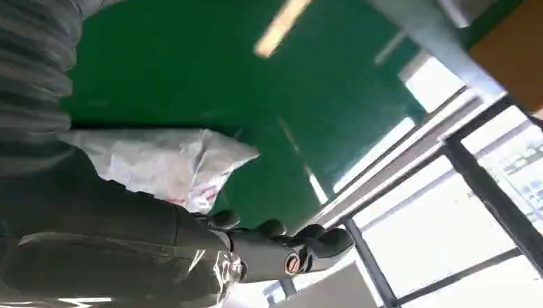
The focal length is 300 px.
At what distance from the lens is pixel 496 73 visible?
379mm

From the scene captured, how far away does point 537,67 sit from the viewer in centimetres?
34.4

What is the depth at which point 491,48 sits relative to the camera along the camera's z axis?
1.257 ft

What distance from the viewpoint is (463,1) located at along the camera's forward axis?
0.27m

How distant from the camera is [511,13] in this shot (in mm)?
364

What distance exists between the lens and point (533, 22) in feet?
1.14

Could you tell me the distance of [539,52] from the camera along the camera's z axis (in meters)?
0.34

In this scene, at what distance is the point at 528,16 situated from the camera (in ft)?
1.15

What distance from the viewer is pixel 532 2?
34.7 centimetres
